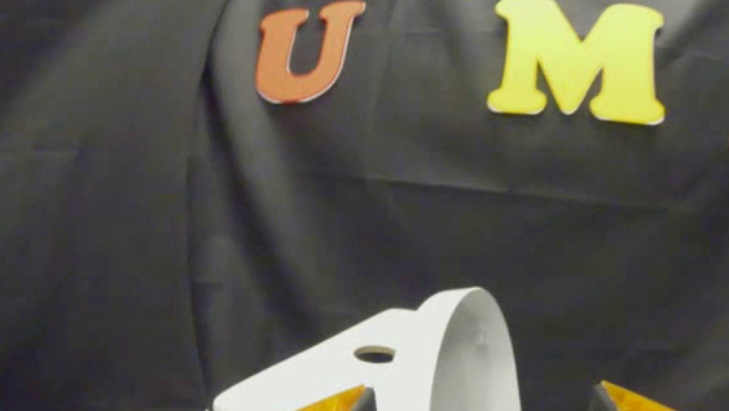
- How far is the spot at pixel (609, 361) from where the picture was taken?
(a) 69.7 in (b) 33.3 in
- b
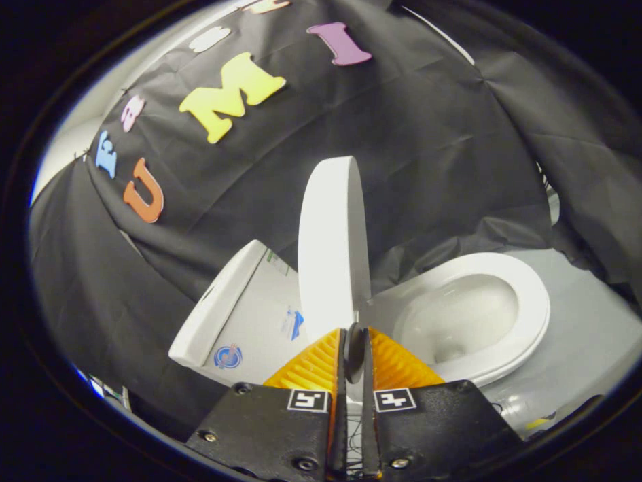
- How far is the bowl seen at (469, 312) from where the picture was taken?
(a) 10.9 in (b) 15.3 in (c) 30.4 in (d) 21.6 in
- b
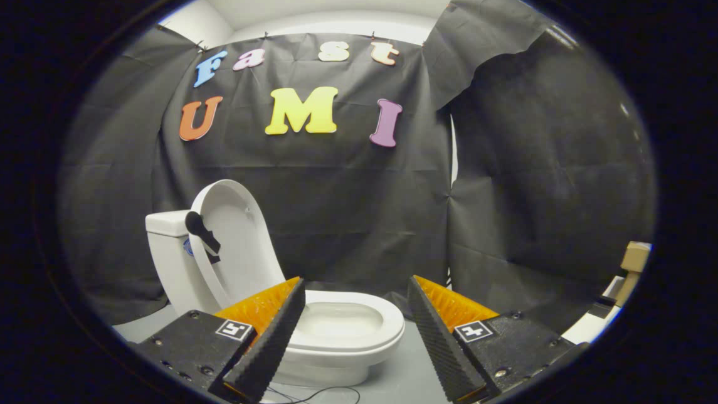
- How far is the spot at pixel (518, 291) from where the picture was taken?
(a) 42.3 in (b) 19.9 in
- b
